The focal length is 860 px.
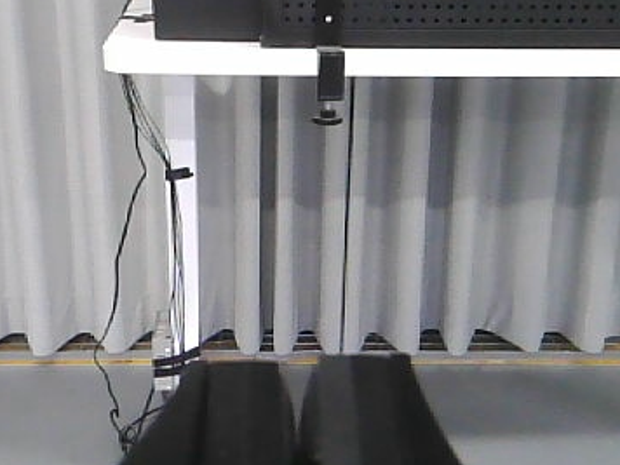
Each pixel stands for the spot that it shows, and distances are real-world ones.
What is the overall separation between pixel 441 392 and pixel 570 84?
2.307 ft

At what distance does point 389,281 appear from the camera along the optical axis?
6.296 ft

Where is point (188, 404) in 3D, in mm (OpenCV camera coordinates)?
(-15, 21, 107)

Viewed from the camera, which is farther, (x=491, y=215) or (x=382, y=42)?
(x=491, y=215)

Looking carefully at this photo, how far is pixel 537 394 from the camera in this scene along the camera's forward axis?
189.5 cm

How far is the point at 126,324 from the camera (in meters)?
1.934

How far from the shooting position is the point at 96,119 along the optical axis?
1723 mm

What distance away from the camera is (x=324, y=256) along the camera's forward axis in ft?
6.073

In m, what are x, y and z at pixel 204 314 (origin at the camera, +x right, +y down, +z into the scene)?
(-0.238, 0.184, 1.940)

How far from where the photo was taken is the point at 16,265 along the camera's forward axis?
72.92 inches

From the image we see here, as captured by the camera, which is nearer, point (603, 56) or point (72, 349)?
point (603, 56)

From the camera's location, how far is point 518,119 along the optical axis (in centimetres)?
179.3

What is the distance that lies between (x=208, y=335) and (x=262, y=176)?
414mm

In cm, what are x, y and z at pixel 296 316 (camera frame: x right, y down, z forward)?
(-3.0, 18.7, 193.2)

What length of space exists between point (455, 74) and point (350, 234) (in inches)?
34.05

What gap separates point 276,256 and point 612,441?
2.535 ft

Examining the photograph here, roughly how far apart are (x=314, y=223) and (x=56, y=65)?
2.048 ft

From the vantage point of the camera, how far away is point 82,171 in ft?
5.868

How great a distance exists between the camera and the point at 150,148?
1760 mm

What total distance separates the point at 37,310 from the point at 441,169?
92.0 cm

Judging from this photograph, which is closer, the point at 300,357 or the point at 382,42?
the point at 382,42

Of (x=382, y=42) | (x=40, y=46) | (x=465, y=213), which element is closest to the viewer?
(x=382, y=42)

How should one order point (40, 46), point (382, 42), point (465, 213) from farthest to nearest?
point (465, 213), point (40, 46), point (382, 42)
